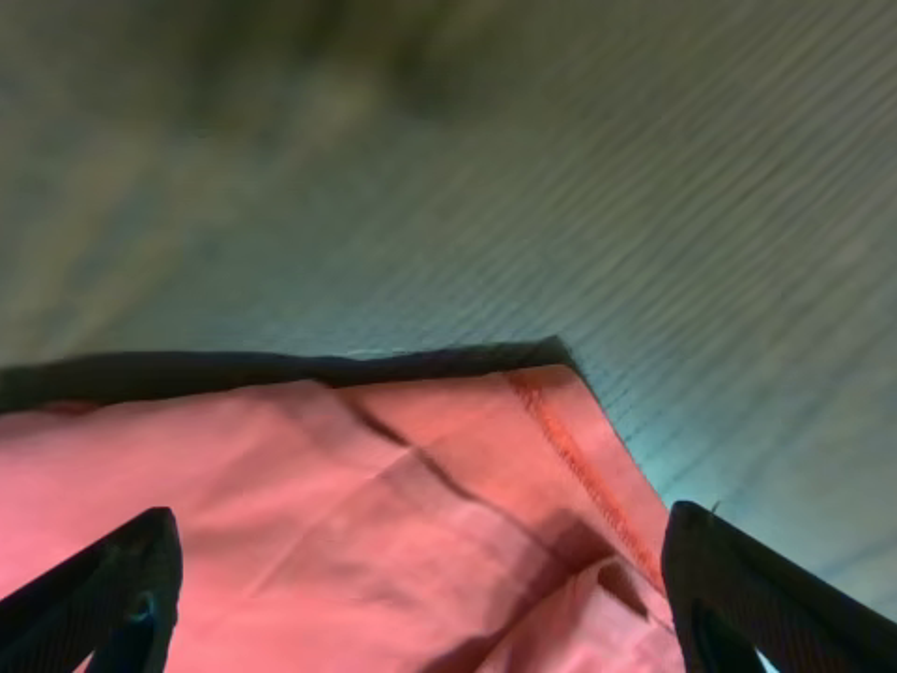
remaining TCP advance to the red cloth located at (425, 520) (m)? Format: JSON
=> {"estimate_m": 0.084}
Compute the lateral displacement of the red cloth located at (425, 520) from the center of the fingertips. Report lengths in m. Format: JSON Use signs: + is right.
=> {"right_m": 0.002}
